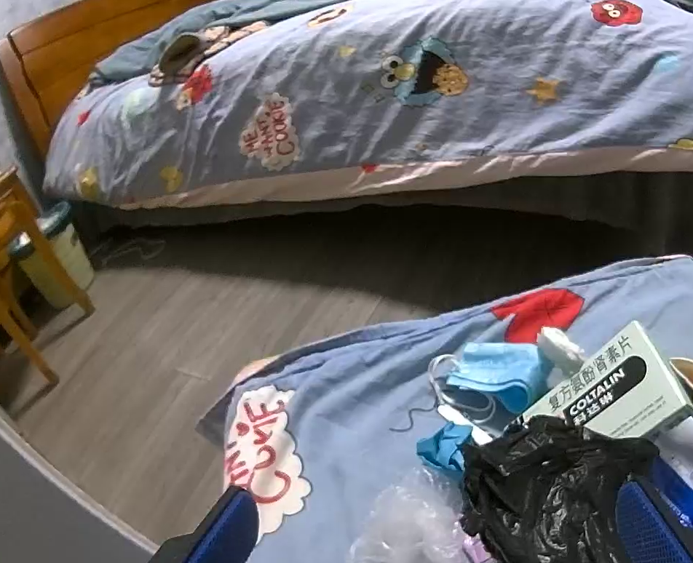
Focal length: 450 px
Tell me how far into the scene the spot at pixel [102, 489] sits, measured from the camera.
Around 0.664 meters

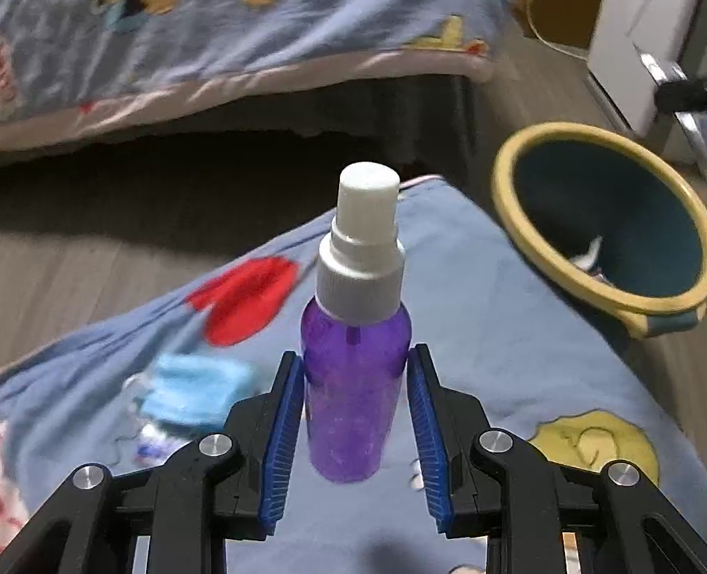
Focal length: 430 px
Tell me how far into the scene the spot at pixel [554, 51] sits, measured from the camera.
Around 1.166 meters

